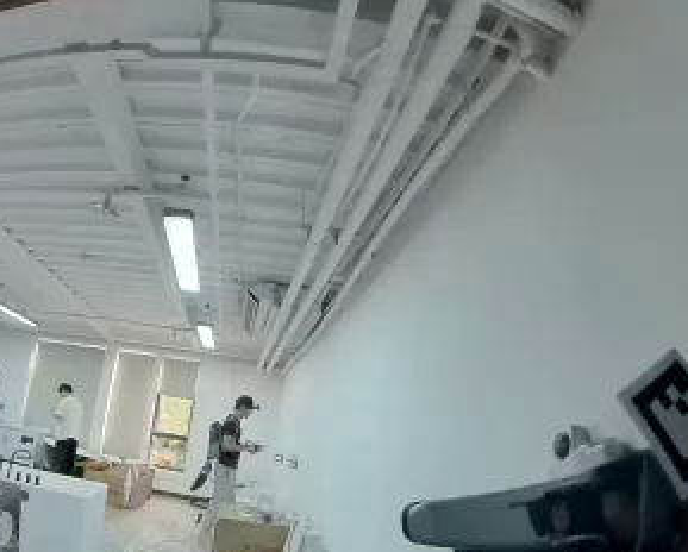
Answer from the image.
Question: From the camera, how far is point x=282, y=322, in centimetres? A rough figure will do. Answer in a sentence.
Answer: Point x=282, y=322 lies at roughly 377 centimetres from the camera.

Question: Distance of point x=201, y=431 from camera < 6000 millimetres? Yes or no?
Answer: yes

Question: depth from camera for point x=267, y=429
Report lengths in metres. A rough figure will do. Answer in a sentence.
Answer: Looking through the camera, point x=267, y=429 is about 4.61 metres away.

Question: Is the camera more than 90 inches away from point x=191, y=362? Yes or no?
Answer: yes

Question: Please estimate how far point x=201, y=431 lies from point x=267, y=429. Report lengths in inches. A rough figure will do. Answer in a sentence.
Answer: Point x=201, y=431 and point x=267, y=429 are 38 inches apart.

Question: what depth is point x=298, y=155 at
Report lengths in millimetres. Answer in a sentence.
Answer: Point x=298, y=155 appears at a camera distance of 2246 millimetres.

